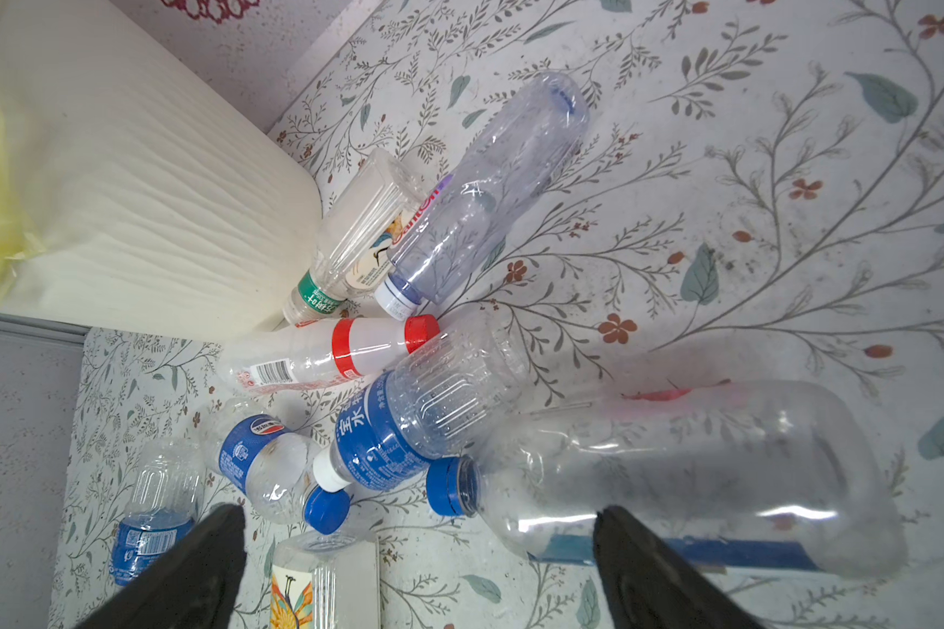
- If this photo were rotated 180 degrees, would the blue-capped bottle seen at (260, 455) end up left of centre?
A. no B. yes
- A.
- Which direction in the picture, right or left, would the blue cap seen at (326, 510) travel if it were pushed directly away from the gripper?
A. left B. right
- A.
